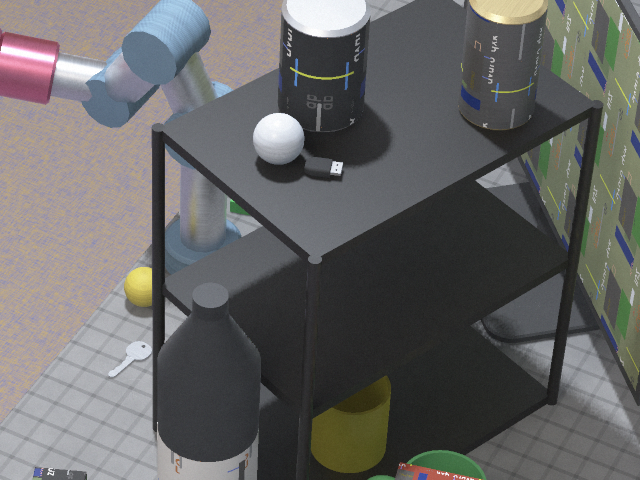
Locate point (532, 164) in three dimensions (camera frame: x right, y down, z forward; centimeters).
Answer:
(21.4, -7.6, 253.0)

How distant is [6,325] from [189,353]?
173.6 centimetres

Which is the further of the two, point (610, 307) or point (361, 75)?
point (610, 307)

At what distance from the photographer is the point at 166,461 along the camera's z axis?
2166mm

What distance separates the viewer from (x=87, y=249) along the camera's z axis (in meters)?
3.911

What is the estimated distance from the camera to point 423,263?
2.281 meters

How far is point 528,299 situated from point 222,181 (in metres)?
0.535

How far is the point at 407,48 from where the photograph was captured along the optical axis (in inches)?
87.34

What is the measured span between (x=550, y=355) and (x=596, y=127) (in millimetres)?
358

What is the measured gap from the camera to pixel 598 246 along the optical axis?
7.767 ft

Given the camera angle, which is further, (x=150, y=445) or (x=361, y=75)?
(x=150, y=445)

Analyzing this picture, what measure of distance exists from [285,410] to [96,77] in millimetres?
436

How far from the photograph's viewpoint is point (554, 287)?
2.530m

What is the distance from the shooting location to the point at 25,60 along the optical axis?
8.465 ft

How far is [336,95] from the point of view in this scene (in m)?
2.099

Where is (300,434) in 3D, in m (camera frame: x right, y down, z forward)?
(-0.017, 0.167, 2.149)
